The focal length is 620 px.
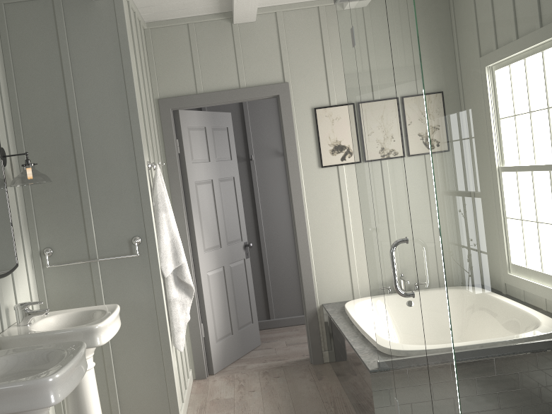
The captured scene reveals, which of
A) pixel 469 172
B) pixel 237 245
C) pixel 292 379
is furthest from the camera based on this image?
pixel 237 245

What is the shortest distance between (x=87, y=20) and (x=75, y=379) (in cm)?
223

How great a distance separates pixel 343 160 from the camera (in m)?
4.85

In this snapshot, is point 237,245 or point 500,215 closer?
point 500,215

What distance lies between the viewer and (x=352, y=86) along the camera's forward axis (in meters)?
3.00

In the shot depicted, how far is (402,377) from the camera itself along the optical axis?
2.75 metres

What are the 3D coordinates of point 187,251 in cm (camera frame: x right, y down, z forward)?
(-68, 34, 479)

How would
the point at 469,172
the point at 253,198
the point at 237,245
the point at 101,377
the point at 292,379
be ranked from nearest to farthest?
the point at 469,172 < the point at 101,377 < the point at 292,379 < the point at 237,245 < the point at 253,198

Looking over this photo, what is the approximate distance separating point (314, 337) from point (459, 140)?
316 centimetres

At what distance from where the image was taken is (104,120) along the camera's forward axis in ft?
12.2

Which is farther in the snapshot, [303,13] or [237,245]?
[237,245]

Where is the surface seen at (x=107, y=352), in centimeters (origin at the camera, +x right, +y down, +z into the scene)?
(-103, 90, 377)

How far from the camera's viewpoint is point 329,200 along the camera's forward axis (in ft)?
16.0

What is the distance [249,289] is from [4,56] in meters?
2.85

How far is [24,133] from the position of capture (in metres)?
3.69

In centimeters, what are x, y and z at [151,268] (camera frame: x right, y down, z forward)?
(-76, 37, 377)

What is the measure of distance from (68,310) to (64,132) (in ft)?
3.51

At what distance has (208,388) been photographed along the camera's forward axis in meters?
4.62

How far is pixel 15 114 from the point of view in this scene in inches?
144

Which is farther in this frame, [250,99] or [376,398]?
[250,99]

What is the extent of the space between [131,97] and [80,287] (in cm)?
121

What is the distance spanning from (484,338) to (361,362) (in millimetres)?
1501

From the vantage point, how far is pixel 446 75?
6.46 feet
